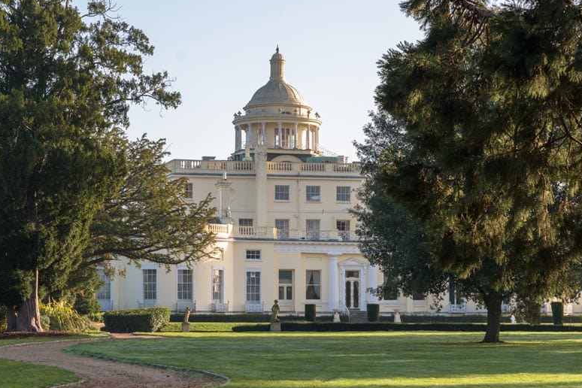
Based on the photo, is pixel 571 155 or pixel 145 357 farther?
pixel 145 357

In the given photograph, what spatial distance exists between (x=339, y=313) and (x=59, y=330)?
2085 cm

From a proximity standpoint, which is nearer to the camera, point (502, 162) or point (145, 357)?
point (502, 162)

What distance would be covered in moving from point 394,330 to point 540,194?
35.9 meters

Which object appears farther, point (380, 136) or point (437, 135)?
point (380, 136)

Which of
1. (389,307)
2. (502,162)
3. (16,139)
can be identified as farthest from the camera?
(389,307)

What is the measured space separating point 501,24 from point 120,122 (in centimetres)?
2700

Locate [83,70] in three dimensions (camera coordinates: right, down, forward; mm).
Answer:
(-7166, -4277, 34471)

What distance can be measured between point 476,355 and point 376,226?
463 inches

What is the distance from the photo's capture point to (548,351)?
26.9m

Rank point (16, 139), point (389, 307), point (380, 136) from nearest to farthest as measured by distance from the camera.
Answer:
point (16, 139) < point (380, 136) < point (389, 307)

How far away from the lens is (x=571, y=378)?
56.0ft

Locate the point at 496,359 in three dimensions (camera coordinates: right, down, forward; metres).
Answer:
(4.68, 3.78, 22.72)

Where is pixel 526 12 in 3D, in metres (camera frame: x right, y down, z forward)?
(2.29, -1.76, 9.81)

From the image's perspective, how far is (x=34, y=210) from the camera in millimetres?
34113

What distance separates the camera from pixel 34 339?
104 ft

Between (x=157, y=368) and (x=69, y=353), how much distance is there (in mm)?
6021

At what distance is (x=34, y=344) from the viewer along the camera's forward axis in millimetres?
29127

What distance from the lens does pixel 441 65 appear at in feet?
35.6

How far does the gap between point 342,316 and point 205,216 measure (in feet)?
59.3

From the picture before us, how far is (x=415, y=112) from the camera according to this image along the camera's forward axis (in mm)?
11001

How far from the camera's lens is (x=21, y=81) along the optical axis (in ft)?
112

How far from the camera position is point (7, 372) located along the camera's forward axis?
18438 mm
